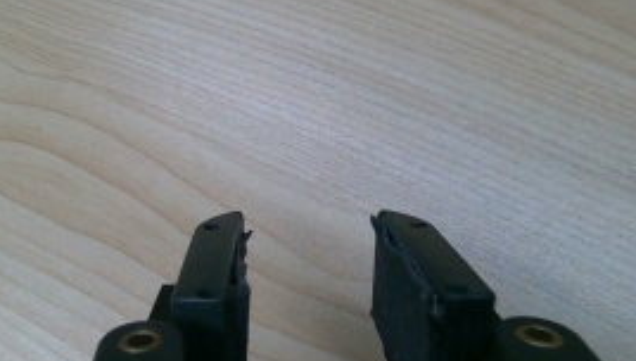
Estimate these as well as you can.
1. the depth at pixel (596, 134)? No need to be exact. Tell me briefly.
The depth of pixel (596, 134) is 6 inches.
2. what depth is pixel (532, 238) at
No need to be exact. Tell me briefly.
Pixel (532, 238) lies at roughly 5 inches from the camera.
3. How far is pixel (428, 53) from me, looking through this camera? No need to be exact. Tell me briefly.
From the lens, pixel (428, 53) is about 6 inches away.
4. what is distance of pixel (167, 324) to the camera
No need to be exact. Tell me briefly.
The camera sees pixel (167, 324) at a depth of 3 inches.
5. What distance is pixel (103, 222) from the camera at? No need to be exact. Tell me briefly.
From where the picture was taken, pixel (103, 222) is about 6 inches away.
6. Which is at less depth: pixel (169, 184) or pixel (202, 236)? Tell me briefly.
Comparing how far pixel (169, 184) and pixel (202, 236) are from the camera, the nearer is pixel (202, 236).
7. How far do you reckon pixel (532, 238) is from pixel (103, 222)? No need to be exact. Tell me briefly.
Pixel (532, 238) and pixel (103, 222) sit about 5 inches from each other.
